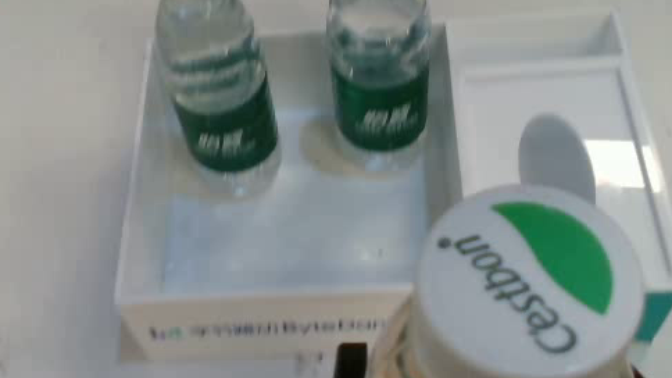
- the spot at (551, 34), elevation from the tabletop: 6.4cm
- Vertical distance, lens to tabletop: 47.0cm
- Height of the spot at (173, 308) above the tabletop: 7.2cm
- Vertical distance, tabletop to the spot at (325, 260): 0.0cm
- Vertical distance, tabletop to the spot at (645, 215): 7.6cm
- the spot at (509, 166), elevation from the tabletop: 7.5cm
